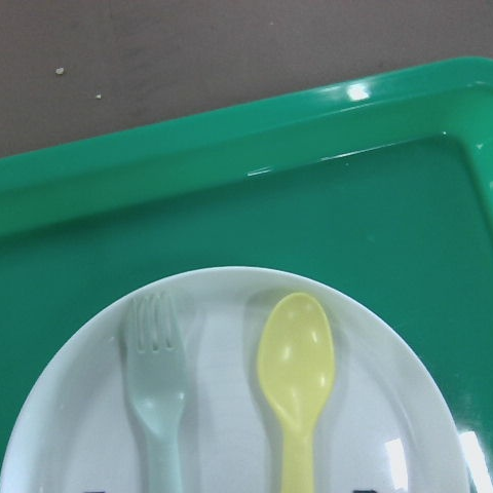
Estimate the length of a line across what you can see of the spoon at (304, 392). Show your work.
Real span ≈ 2.9 cm
Endpoints: (263, 392), (331, 392)
Span in pixels = 331 - 263 = 68 px
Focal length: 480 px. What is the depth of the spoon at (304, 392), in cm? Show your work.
Distance = focal length × real span / span in pixels = 480 × 2.9 / 68 = 20.5 cm
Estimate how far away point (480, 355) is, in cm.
21.9
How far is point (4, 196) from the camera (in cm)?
19.8
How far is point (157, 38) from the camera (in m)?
0.240
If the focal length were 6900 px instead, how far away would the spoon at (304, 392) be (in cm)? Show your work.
Distance = focal length × real span / span in pixels = 6900 × 2.9 / 68 = 294.3 cm
